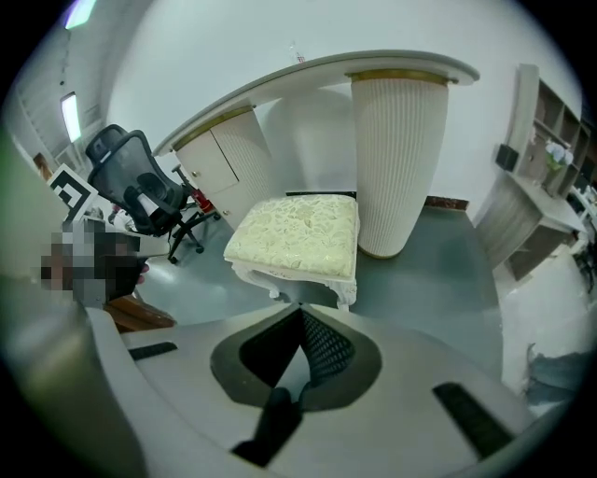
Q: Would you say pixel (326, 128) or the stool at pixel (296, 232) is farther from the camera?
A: It's pixel (326, 128).
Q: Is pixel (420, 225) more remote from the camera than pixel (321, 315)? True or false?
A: true
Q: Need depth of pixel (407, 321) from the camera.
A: The camera is 0.471 meters from pixel (407, 321).
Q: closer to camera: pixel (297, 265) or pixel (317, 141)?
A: Pixel (297, 265) is closer.
